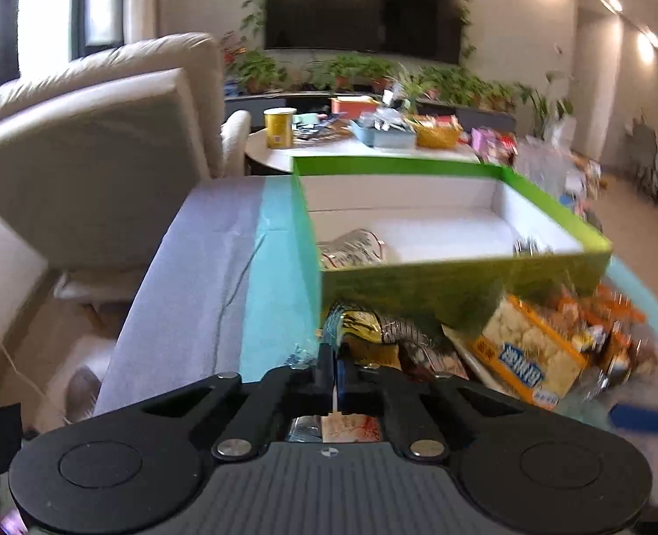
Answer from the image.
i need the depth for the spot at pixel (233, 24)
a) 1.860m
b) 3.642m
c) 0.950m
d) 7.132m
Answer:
a
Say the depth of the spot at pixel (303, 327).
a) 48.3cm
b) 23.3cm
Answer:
b
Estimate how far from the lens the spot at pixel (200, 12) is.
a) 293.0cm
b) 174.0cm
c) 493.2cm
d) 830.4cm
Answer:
b
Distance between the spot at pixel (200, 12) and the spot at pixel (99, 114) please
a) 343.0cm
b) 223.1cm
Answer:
b
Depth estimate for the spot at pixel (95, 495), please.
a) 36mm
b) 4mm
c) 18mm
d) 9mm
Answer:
a
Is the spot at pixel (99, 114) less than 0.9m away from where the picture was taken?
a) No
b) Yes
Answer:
b
